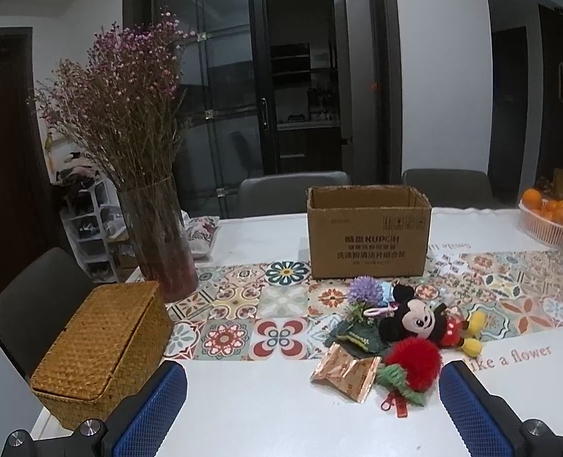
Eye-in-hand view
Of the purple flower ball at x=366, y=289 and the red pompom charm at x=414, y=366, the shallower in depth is the red pompom charm.
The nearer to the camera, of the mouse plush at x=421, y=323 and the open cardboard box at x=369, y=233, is the mouse plush.
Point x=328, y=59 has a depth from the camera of 3296 millimetres.
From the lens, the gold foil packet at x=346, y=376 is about 350 millimetres away.
